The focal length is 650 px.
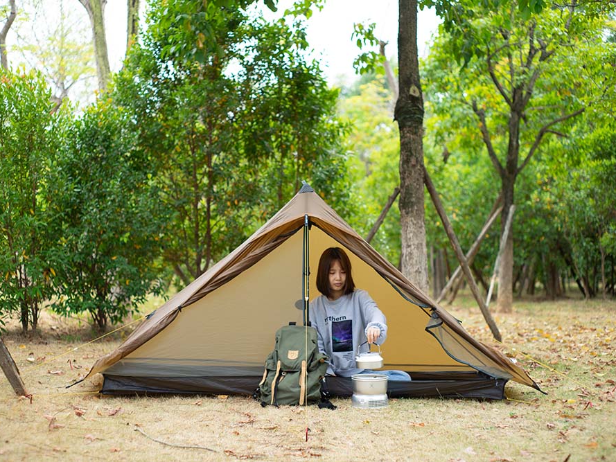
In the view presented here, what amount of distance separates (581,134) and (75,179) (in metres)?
8.84

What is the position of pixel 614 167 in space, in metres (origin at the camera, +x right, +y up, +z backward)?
(5.41, 1.13, -11.57)

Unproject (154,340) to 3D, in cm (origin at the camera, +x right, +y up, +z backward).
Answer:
(-120, -85, -507)

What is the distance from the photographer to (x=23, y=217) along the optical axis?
7009 millimetres

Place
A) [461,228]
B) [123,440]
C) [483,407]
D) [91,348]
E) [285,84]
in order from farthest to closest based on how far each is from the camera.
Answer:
1. [461,228]
2. [285,84]
3. [91,348]
4. [483,407]
5. [123,440]

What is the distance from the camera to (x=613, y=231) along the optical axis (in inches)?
498

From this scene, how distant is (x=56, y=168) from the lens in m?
7.27

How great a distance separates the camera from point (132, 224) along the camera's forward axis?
24.9 feet

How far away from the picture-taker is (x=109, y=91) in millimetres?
8495

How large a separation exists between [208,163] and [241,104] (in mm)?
872

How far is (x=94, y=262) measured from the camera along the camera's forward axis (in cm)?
759

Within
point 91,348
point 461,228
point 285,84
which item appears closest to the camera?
point 91,348

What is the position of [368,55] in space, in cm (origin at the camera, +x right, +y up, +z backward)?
(78, 227, -843)

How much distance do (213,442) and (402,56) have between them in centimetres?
472

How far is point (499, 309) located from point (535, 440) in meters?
8.91

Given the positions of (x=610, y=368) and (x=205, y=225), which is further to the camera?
(x=205, y=225)

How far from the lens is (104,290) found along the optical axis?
25.4ft

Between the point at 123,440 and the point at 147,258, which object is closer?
the point at 123,440

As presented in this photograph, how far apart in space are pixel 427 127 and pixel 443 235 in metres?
3.06

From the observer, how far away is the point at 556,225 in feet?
45.0

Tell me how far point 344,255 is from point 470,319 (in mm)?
7047

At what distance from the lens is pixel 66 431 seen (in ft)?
12.4
